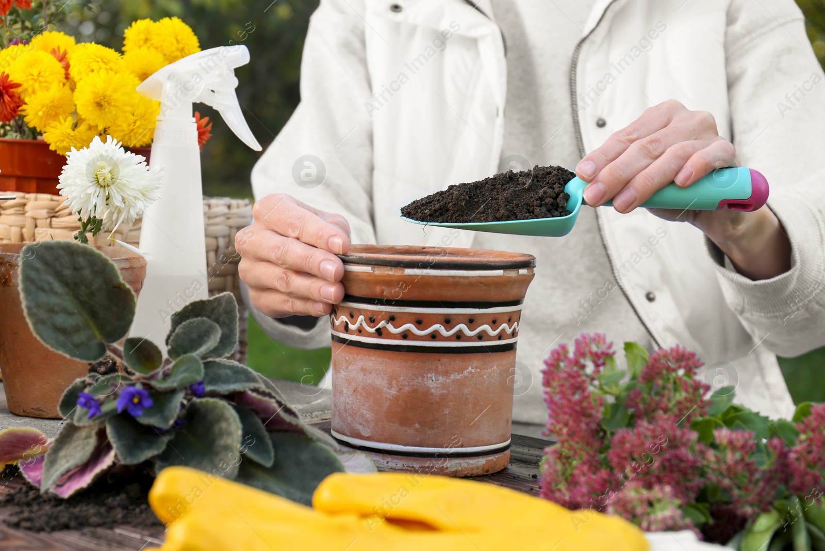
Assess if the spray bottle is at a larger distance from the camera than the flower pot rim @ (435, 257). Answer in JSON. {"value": true}
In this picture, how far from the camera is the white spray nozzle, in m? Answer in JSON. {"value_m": 0.905}
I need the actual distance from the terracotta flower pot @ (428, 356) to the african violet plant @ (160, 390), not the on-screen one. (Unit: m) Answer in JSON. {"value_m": 0.181}
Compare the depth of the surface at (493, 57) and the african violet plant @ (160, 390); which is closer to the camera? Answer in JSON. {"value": "african violet plant @ (160, 390)"}
